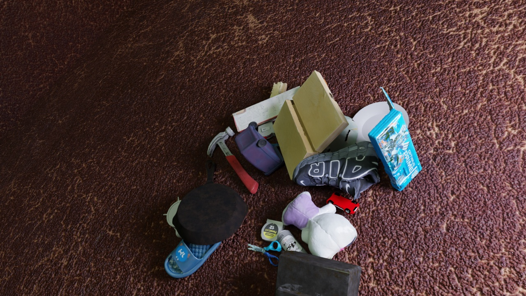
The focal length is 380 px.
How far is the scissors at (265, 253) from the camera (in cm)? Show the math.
Opposite edges: (248, 245), (277, 264)
Real size parallel to the image plane ≈ 10.1 cm
Size in pixels = sqrt((277 - 248)^2 + (264 - 245)^2) = 35 px
Depth = focal length * real size / size in pixels = 380 * 10.1 / 35 = 109.7 cm
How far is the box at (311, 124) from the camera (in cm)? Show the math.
Opposite edges: (315, 71), (291, 178)
Real size parallel to the image plane ≈ 34.1 cm
Size in pixels = sqrt((315 - 291)^2 + (178 - 71)^2) = 110 px
Depth = focal length * real size / size in pixels = 380 * 34.1 / 110 = 117.8 cm
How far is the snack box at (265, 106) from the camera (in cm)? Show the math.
Opposite edges: (232, 115), (300, 87)
Real size parallel to the image plane ≈ 26.3 cm
Size in pixels = sqrt((300 - 232)^2 + (115 - 87)^2) = 74 px
Depth = focal length * real size / size in pixels = 380 * 26.3 / 74 = 135.1 cm
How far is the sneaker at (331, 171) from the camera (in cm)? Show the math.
Opposite edges: (294, 181), (378, 158)
Real size parallel to the image plane ≈ 24.1 cm
Size in pixels = sqrt((378 - 294)^2 + (181 - 158)^2) = 87 px
Depth = focal length * real size / size in pixels = 380 * 24.1 / 87 = 105.3 cm
